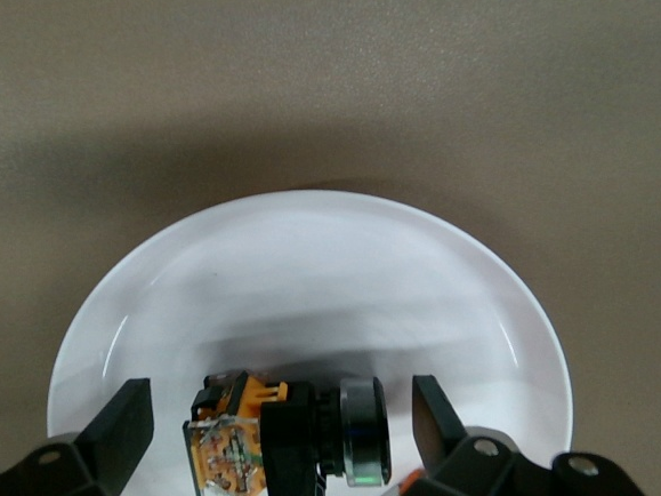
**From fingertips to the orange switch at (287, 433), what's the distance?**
Around 2.0 centimetres to the orange switch at (287, 433).

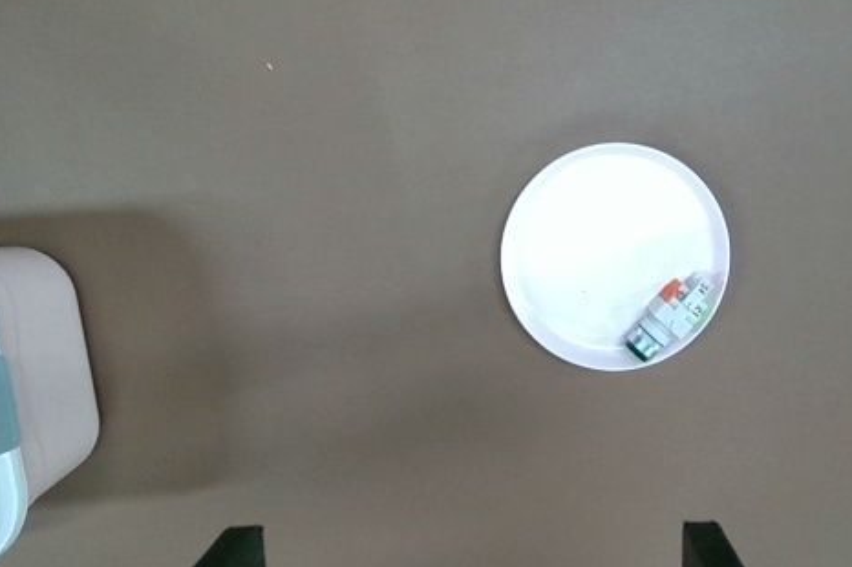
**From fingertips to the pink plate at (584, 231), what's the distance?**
Around 43.6 centimetres to the pink plate at (584, 231).

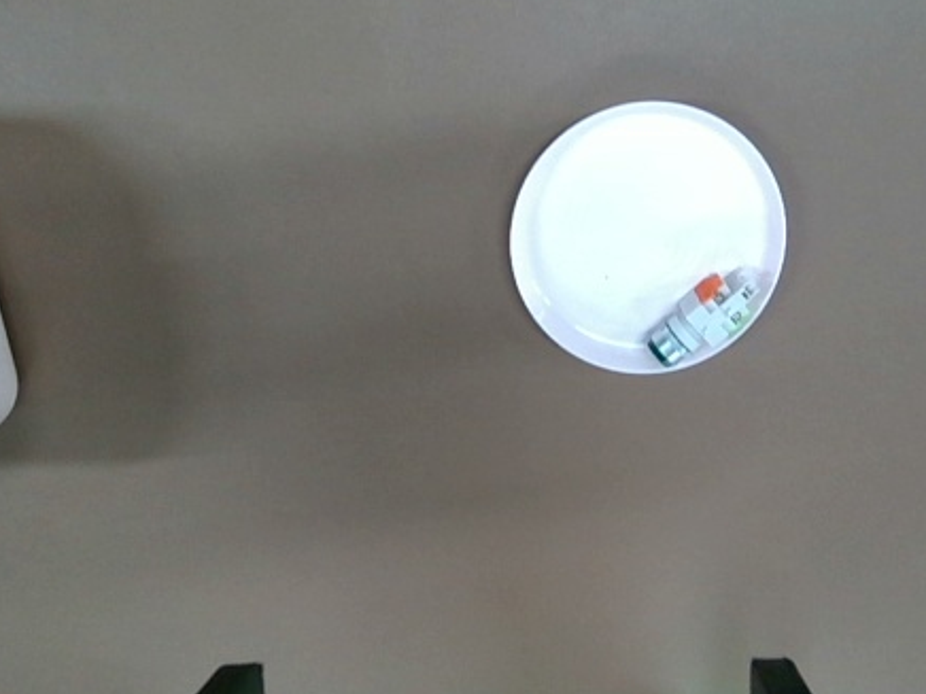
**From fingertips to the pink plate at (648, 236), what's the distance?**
Around 43.6 centimetres to the pink plate at (648, 236).

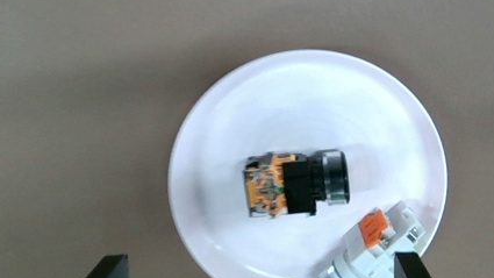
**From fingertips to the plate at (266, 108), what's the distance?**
Around 15.1 centimetres to the plate at (266, 108).

